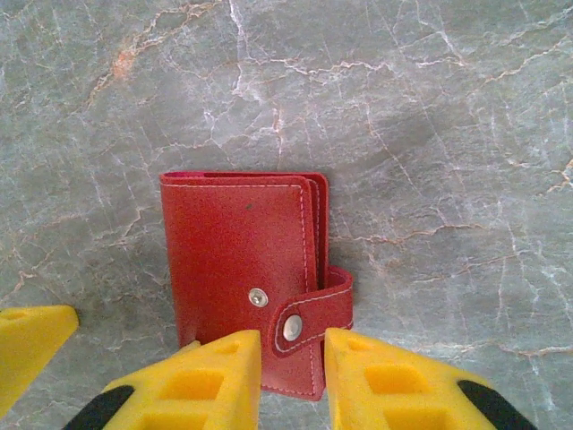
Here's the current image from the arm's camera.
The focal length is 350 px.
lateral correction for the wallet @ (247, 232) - Left
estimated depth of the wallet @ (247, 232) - 0.14 m
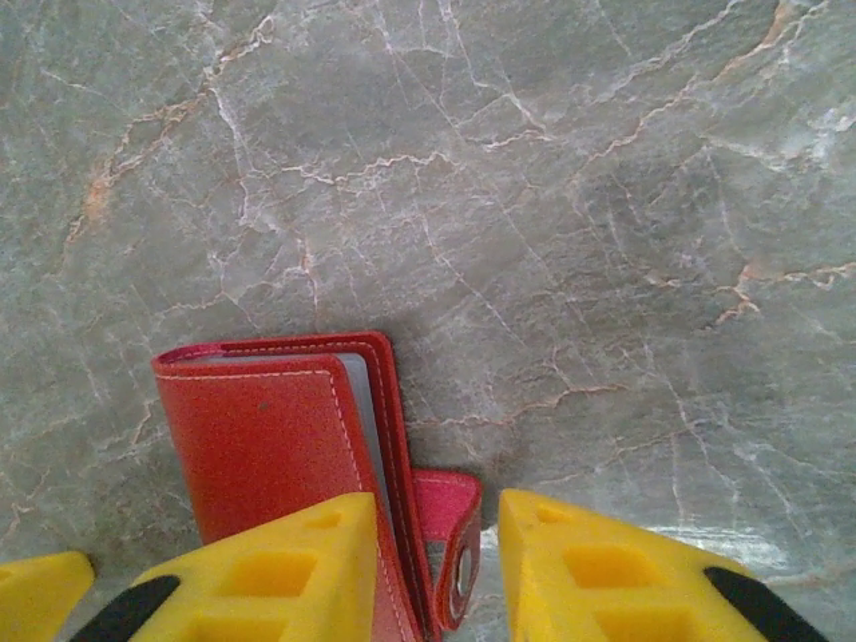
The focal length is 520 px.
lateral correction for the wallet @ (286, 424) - Left
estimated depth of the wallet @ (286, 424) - 0.13 m
